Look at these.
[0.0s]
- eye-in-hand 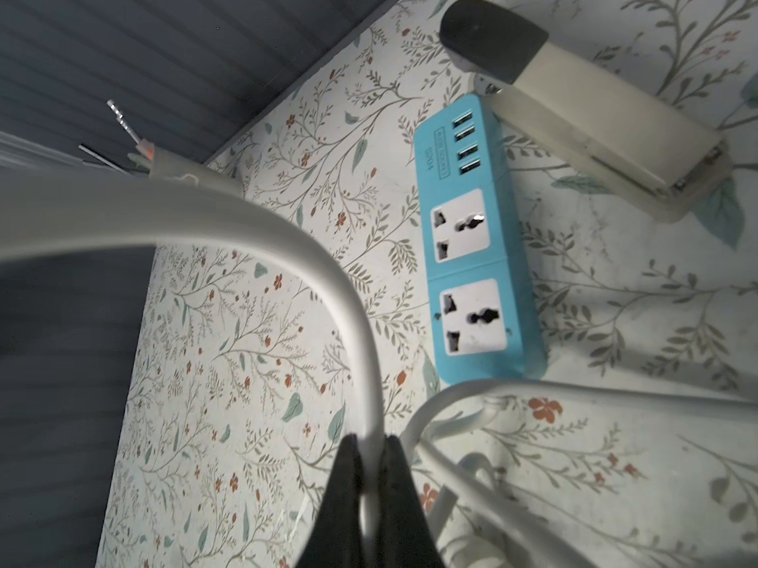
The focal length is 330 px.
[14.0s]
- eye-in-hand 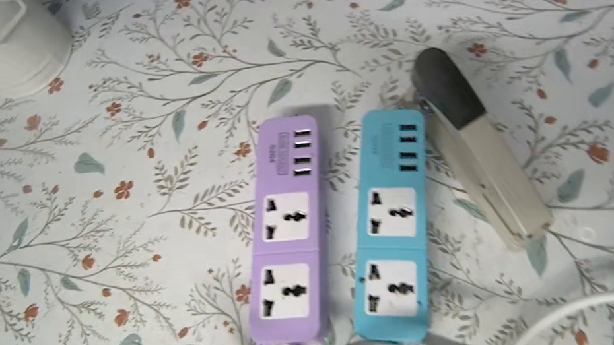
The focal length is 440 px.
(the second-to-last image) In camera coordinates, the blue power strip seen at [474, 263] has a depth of 0.177 m.
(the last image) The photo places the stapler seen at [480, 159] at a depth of 0.308 m.
